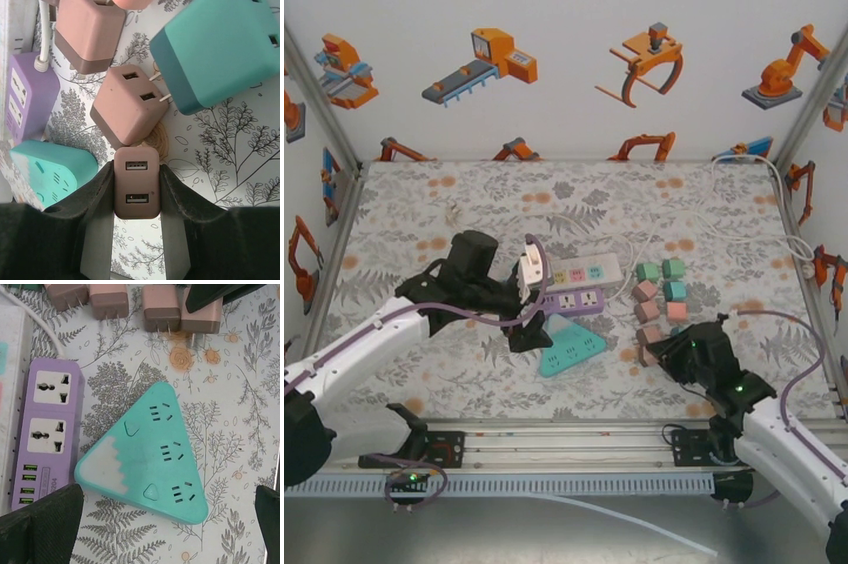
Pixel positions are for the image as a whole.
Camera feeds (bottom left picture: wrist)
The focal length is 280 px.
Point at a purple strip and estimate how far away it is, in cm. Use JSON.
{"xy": [48, 426], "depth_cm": 27.1}
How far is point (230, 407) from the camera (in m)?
0.331
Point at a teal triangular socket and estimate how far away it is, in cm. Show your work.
Position in the image: (154, 455)
Endpoints: (114, 424), (207, 515)
Span in the image = sqrt((207 - 114)^2 + (515 - 424)^2) = 130 px
Real span ≈ 12.8 cm
Distance = focal length * real span / span in the image = 280 * 12.8 / 130 = 27.6 cm
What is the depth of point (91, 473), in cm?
25.1
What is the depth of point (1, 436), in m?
0.264
